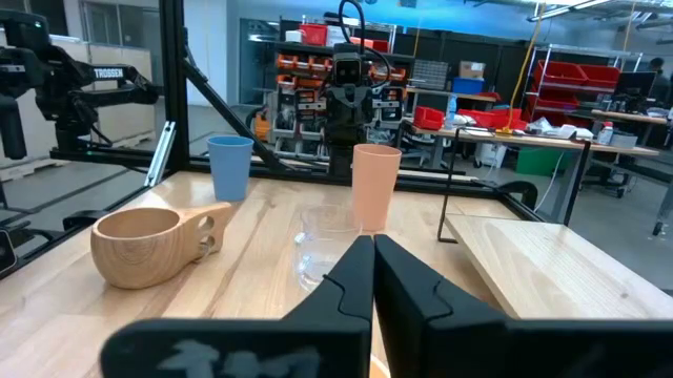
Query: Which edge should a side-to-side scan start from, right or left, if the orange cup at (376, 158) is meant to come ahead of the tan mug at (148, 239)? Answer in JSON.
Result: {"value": "right"}
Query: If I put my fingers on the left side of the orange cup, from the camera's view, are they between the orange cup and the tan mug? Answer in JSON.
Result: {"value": "yes"}
